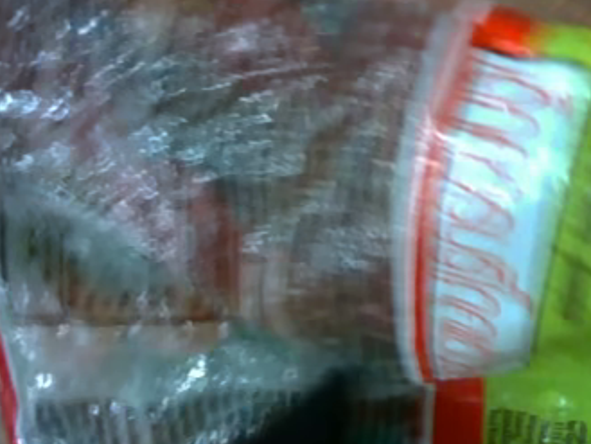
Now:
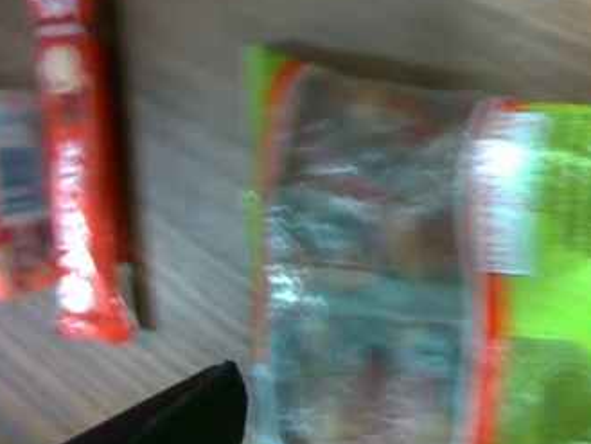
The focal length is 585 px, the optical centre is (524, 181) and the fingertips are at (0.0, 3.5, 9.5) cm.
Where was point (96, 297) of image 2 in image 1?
out of view
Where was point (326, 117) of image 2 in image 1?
[45, 10]
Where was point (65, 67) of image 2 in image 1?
out of view
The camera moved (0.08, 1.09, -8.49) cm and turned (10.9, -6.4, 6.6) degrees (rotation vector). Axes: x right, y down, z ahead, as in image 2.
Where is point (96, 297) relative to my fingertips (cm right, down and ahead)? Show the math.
Same point in image 1: out of view, so can't triangulate
Estimated depth ≈ 21.5 cm
Right of the camera ≈ -16.0 cm
Down from the camera ≈ 4.3 cm
From the fingertips = (right, down, depth) - fingertips = (-16.0, 4.3, 21.5) - (0.0, 3.5, 9.5) = (-16.0, 0.8, 12.0) cm
Between the fingers? no
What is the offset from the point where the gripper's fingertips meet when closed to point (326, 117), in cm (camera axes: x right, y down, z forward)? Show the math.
Same point in image 1: (45, 10)
Lens distortion: small
With the camera's turn undone = (45, 10) rotated by (-10.9, 6.4, -6.6) degrees = (148, 180)
Shift in x = 148 - 326 = -178 px
Pixels from centre = 148 - 524 = -376 px
Depth = (focal length · move right - pixels from centre · move ahead) / shift = (585 · 0.08 - (-376) · (-8.49)) / (-178) = (46.8 - 3192.24) / (-178) = -3145.44 / (-178) = 17.7 cm
Right of the camera = (x - centre x) · depth / focal length = (326 - 524) · 17.7 / 585 = -6.0 cm
Down from the camera = (y - centre y) · depth / focal length = (117 - 181) · 17.7 / 585 = -1.9 cm
From the fingertips = (right, down, depth) - fingertips = (-6.0, -1.9, 17.7) - (0.0, 3.5, 9.5) = (-6.0, -5.4, 8.2) cm
Between the fingers? no
